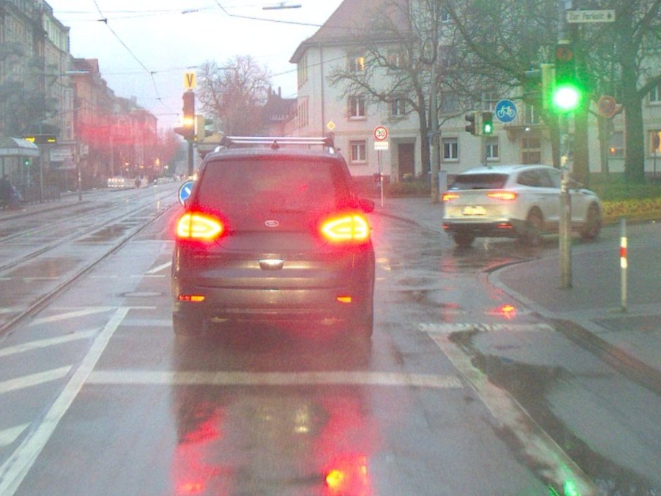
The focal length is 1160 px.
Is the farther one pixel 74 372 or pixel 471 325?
pixel 471 325

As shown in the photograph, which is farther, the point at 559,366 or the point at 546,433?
the point at 559,366

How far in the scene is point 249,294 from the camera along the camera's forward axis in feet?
31.6

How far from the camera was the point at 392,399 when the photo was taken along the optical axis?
8.25 meters

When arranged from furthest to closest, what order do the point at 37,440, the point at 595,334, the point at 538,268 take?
1. the point at 538,268
2. the point at 595,334
3. the point at 37,440

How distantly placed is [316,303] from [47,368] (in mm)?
2200

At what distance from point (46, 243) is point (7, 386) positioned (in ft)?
61.7

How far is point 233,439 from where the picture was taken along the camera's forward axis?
950 cm

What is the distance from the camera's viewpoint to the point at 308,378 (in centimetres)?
929

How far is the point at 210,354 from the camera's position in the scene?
9763 mm

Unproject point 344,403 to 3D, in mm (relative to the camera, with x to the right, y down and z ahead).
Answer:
(97, 999, 7973)

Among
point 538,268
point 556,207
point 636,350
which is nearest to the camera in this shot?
point 636,350

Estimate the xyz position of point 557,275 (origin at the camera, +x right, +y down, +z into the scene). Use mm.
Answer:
(3247, 380, 16667)

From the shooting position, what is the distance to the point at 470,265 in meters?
15.7

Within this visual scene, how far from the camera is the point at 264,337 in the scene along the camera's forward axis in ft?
32.3

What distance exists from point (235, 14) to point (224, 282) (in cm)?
1879

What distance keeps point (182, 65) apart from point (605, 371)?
20.2 metres

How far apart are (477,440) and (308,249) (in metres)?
3.10

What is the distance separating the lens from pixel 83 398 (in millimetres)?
8097

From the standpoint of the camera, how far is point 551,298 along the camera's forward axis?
1445 centimetres

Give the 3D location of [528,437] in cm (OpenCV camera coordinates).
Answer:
(122, 111, 720)

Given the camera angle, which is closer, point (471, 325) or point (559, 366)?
point (559, 366)

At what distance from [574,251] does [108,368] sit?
47.2 ft
